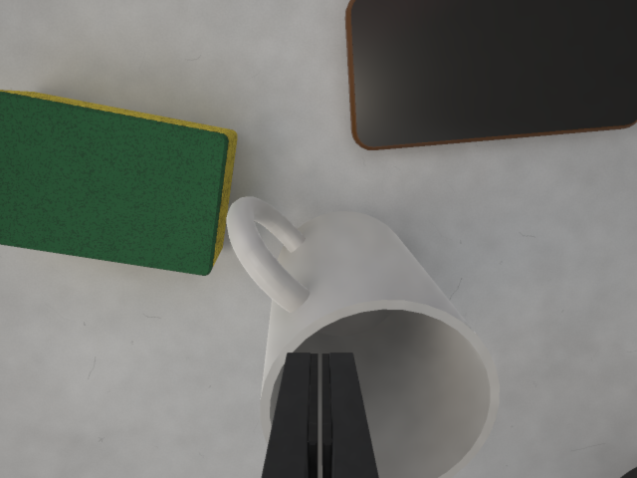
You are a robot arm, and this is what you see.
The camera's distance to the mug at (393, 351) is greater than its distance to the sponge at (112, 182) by 0.03 m.
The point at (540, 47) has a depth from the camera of 0.20 m.
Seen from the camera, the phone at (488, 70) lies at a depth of 0.20 m.
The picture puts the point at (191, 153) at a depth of 0.18 m.
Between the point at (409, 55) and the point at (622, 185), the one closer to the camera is the point at (409, 55).
